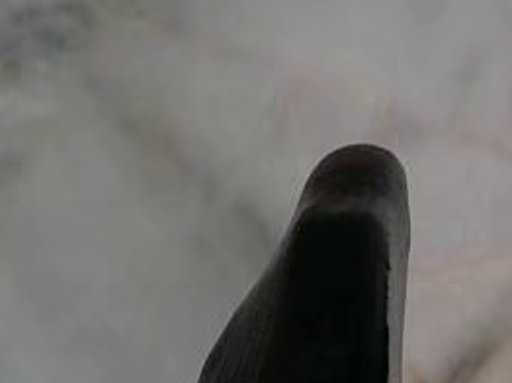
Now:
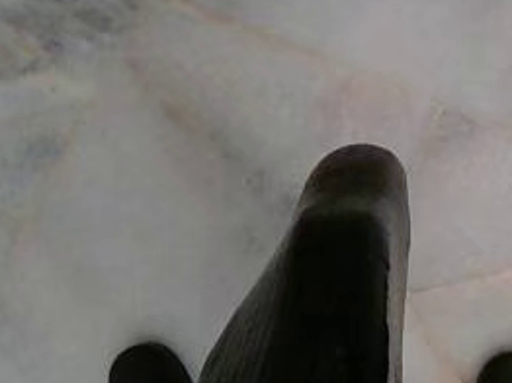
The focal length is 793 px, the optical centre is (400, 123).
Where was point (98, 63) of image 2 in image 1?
[56, 81]
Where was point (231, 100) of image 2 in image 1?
[184, 112]
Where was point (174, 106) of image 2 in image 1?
[129, 120]
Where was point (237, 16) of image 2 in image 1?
[189, 31]
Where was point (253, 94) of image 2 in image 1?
[205, 105]
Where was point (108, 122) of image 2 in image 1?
[66, 137]
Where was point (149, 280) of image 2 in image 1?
[107, 290]
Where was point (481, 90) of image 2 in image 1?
[425, 93]
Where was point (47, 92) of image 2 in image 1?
[7, 111]
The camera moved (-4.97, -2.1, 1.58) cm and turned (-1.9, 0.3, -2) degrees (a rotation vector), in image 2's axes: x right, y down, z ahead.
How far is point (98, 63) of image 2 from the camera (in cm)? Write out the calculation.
Same point in image 1: (56, 81)
Lens distortion: small
Corrected for the turn = (56, 81) rotated by (1.9, -0.3, 2) degrees = (52, 42)
Disparity in x = 52 − 98 = -46 px
Pixels from centre = 52 − 400 = -348 px
Depth = (focal length × move right − pixels from centre × move ahead) ÷ disparity = (793 × (-4.97) − (-348) × 1.58) ÷ (-46) = (-3941.21 − (-549.84)) ÷ (-46) = -3391.37 ÷ (-46) = 73.7 cm
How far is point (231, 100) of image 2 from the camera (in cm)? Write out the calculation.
Same point in image 1: (184, 112)
Lens distortion: small
Corrected for the turn = (184, 112) rotated by (1.9, -0.3, 2) degrees = (180, 78)
Disparity in x = 180 − 231 = -51 px
Pixels from centre = 180 − 400 = -220 px
Depth = (focal length × move right − pixels from centre × move ahead) ÷ disparity = (793 × (-4.97) − (-220) × 1.58) ÷ (-51) = (-3941.21 − (-347.6)) ÷ (-51) = -3593.61 ÷ (-51) = 70.5 cm
